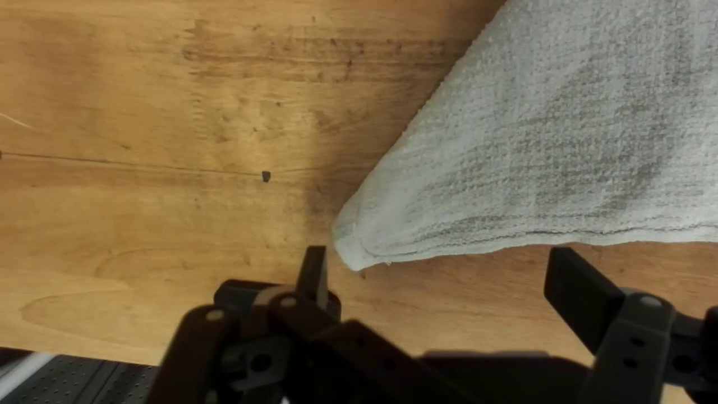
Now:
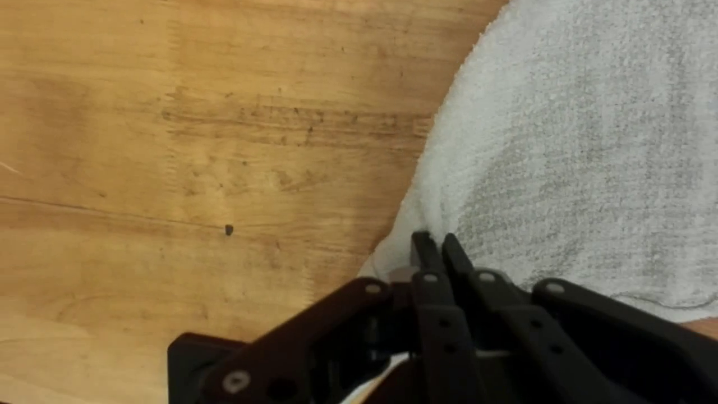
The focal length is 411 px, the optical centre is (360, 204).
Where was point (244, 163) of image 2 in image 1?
[278, 103]
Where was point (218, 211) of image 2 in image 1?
[253, 157]
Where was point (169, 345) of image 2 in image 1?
[215, 292]
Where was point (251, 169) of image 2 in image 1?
[286, 111]
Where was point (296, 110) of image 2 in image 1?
[333, 41]
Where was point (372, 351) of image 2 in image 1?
on the gripper
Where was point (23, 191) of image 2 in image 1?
[39, 147]
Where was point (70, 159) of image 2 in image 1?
[85, 109]
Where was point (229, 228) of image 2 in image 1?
[266, 174]
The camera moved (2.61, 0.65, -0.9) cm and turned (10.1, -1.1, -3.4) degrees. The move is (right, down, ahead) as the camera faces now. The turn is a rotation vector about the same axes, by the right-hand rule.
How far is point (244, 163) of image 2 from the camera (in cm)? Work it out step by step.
In image 1: (278, 103)
Lens distortion: small
Without the rotation = (278, 103) rotated by (-10.1, 1.1, 3.4) degrees = (292, 173)
Disparity in x = 292 - 244 = 48 px
Pixels from centre = 292 - 360 = -68 px
Depth = (focal length * move right - pixels from centre * move ahead) / disparity = (411 * 2.61 - (-68) * (-0.9)) / 48 = (1072.71 - 61.2) / 48 = 1011.51 / 48 = 21.1 cm
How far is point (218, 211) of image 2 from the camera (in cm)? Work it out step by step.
In image 1: (253, 157)
Lens distortion: small
Without the rotation = (253, 157) rotated by (-10.1, 1.1, 3.4) degrees = (263, 224)
Disparity in x = 263 - 218 = 45 px
Pixels from centre = 263 - 360 = -97 px
Depth = (focal length * move right - pixels from centre * move ahead) / disparity = (411 * 2.61 - (-97) * (-0.9)) / 45 = (1072.71 - 87.3) / 45 = 985.41 / 45 = 21.9 cm
